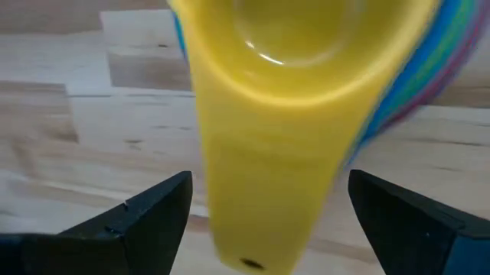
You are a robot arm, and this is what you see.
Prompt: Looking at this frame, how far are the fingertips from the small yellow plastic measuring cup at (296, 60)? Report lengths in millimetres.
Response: roughly 57 millimetres

